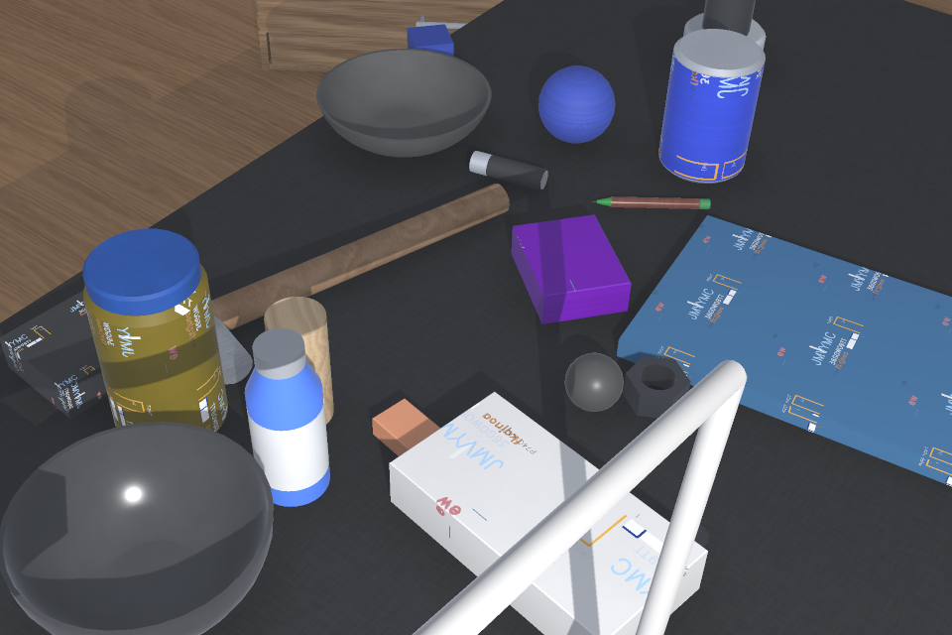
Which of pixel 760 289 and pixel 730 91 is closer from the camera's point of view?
pixel 760 289

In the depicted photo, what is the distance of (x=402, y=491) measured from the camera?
2.495 feet

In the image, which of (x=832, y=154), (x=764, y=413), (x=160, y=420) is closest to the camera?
(x=160, y=420)

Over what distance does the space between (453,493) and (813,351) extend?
296 millimetres

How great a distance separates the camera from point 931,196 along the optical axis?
1.039 metres

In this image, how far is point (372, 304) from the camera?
92.1 cm

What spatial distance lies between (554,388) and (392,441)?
0.415 feet

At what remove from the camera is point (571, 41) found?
1.222m

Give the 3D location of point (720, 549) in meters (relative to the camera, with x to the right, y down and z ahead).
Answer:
(0.151, 0.143, 0.758)

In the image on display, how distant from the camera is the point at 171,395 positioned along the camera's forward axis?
0.766 meters

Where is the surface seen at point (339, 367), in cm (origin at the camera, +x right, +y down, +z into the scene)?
(-9.6, 3.5, 87.0)

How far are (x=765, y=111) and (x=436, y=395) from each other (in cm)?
47.4

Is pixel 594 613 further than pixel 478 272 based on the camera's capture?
No

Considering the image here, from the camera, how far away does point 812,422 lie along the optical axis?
82.8 cm

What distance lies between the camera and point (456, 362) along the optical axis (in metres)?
0.876

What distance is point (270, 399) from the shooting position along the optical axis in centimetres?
71.8

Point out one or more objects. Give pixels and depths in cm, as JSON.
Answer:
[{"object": "jar", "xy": [155, 329], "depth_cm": 72.9}, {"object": "can", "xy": [710, 104], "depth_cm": 99.0}]

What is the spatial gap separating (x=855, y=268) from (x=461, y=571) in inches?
15.96
